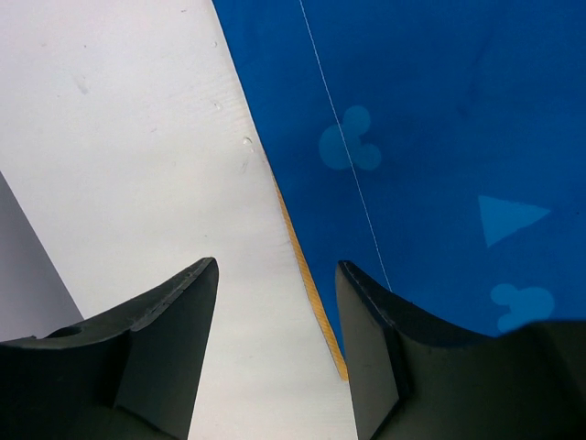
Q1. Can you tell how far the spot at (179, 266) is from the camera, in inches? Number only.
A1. 10.1

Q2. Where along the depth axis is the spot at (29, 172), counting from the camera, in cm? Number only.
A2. 25.7

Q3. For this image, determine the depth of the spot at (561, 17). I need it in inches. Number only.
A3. 6.1

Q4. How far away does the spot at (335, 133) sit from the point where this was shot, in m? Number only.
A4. 0.194

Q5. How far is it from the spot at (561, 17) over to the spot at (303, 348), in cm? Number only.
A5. 23.5

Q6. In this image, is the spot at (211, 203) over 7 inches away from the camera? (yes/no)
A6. Yes

